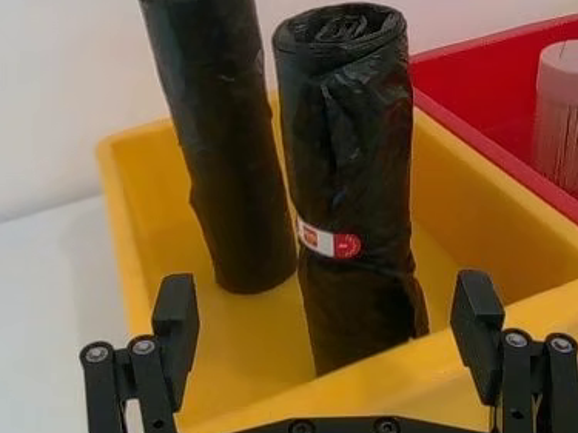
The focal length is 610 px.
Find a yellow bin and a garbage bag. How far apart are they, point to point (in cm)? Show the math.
Yellow bin: pixel (477, 219), depth ≈ 29.5 cm
Garbage bag: pixel (202, 25), depth ≈ 24.1 cm
Offset in the image plane ≈ 14.4 cm
Depth offset = 29.5 − 24.1 = 5.4 cm
Distance = √(offset in the image plane² + depth offset²) = √(14.4² + 5.4²) = 15.4 cm
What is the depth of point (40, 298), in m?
0.36
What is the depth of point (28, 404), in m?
0.29
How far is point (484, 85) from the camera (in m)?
0.43
